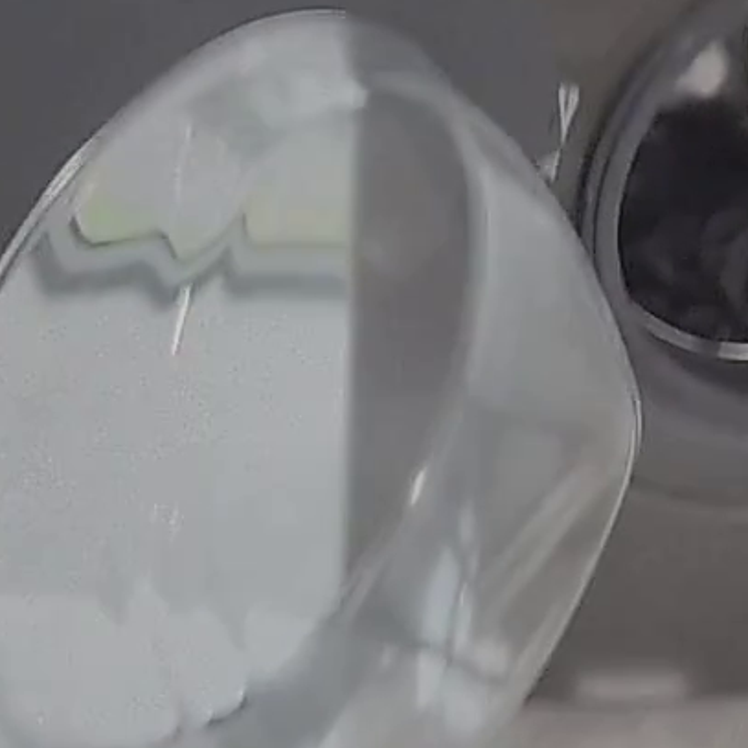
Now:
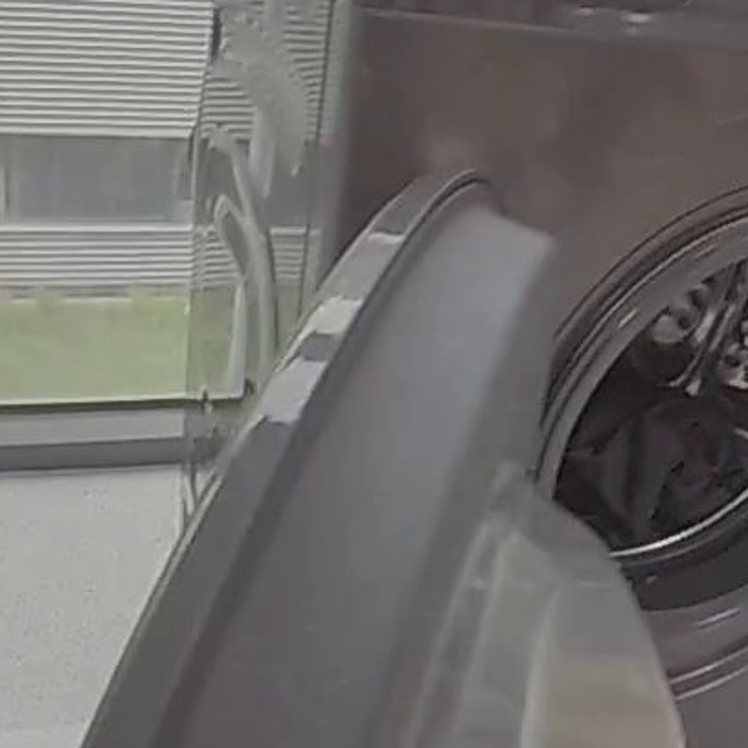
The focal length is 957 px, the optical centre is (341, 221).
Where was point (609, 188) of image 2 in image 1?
out of view
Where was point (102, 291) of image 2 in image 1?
hidden
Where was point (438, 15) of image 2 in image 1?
out of view
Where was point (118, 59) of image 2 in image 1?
out of view
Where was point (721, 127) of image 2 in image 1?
out of view
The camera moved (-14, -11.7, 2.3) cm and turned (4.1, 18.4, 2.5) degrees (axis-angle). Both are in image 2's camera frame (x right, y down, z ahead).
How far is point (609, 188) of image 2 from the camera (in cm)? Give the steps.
Match in image 1: out of view, so can't triangulate
Depth ≈ 47.1 cm
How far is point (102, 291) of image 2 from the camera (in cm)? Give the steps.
Match in image 1: hidden, so can't triangulate
Depth ≈ 123.5 cm
